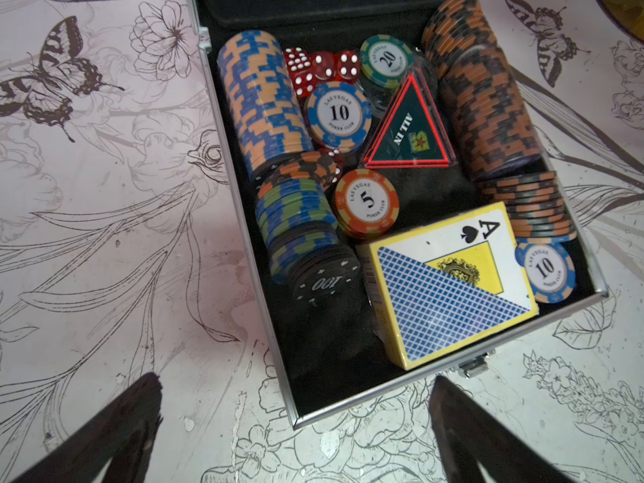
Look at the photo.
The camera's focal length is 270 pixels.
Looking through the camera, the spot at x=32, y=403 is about 12.8 cm away.
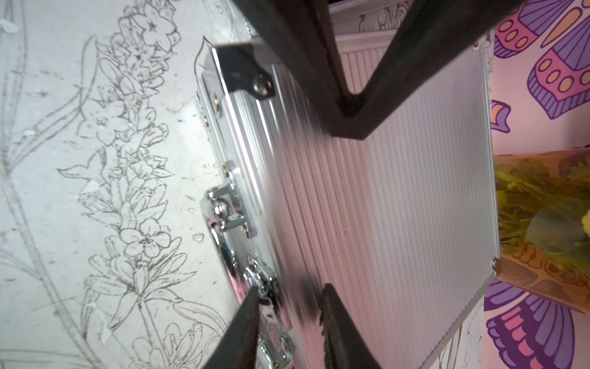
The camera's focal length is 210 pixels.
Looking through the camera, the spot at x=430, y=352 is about 15.2 cm away.
